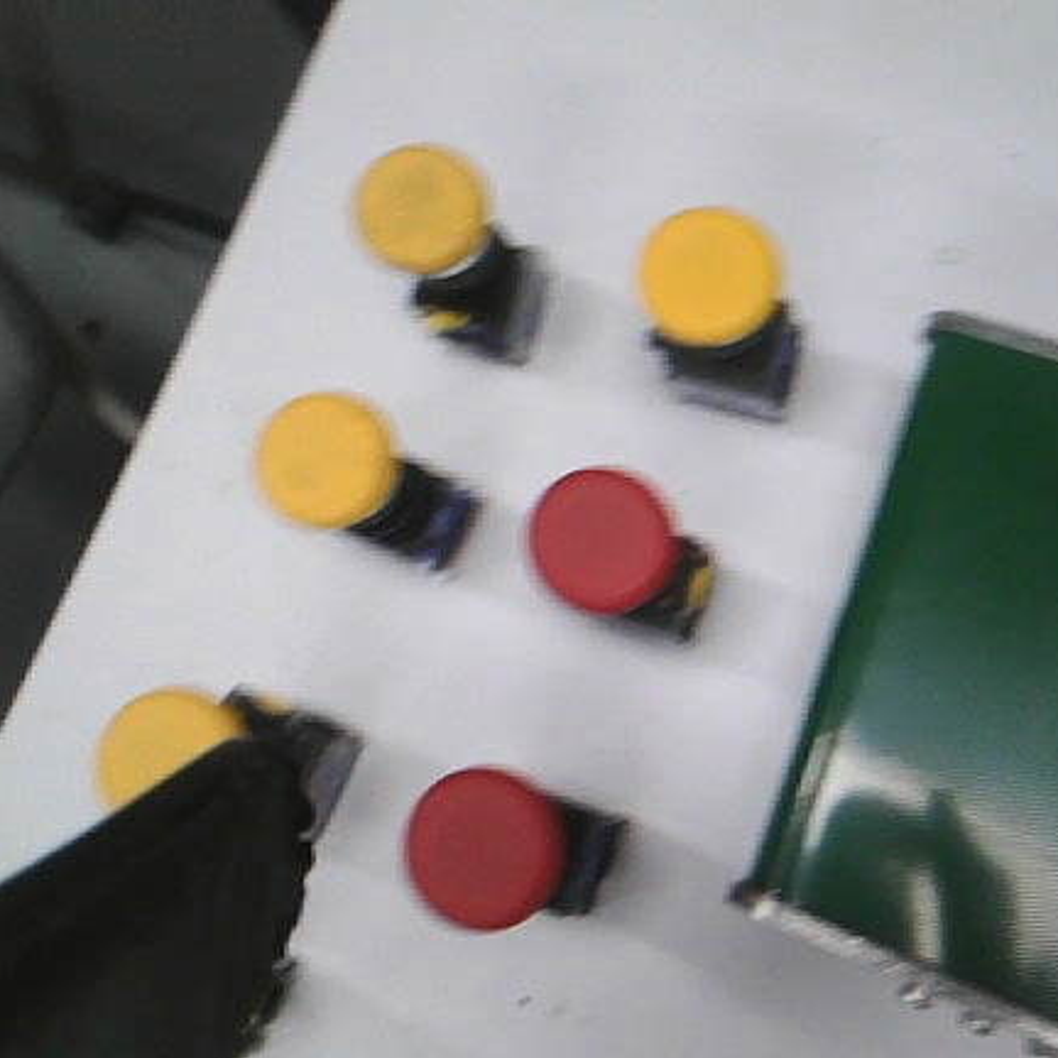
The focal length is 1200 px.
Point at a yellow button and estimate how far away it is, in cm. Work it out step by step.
Pixel: (711, 275)
Opposite edges: (641, 288), (779, 265)
Size in the image = sqrt((779 - 641)**2 + (288 - 265)**2) = 140 px
Physical size ~ 3.6 cm
Depth = focal length * physical size / size in the image = 1200 * 3.6 / 140 = 30.9 cm
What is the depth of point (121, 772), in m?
0.30
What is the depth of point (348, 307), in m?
0.40
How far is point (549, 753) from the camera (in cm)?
35.8
